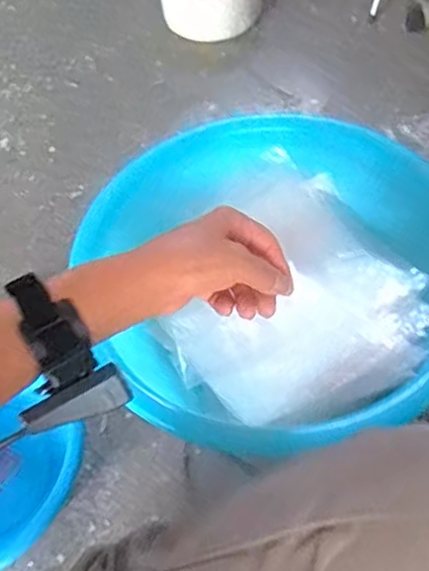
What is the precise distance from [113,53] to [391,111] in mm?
617

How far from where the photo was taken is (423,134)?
1.153m

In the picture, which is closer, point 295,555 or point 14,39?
point 295,555

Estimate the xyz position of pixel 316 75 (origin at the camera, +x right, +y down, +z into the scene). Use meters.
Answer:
(0.213, -0.436, 1.309)

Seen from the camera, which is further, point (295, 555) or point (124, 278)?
point (124, 278)

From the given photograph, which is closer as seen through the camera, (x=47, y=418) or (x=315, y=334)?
(x=47, y=418)

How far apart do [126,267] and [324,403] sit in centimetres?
22.4

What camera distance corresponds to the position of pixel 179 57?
1.392 m

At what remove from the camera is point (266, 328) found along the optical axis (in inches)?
23.81

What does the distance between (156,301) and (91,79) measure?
3.478 ft

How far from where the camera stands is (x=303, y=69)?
1.317 metres

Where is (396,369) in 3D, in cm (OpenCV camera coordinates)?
(15.5, 7.2, 52.7)

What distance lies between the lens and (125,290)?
395mm

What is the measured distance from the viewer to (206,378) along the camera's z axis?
596 mm

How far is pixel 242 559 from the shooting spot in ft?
1.186

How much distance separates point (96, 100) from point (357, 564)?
1144 mm

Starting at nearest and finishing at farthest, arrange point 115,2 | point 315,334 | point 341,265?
point 315,334 < point 341,265 < point 115,2

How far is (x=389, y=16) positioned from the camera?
1.362 metres

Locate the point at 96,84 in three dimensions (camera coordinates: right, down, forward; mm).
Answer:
(-249, -424, 1335)

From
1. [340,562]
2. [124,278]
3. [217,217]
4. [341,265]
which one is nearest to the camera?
[340,562]

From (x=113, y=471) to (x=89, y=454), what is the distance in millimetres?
41

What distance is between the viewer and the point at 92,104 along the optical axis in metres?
1.299

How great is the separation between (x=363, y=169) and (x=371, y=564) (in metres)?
0.407
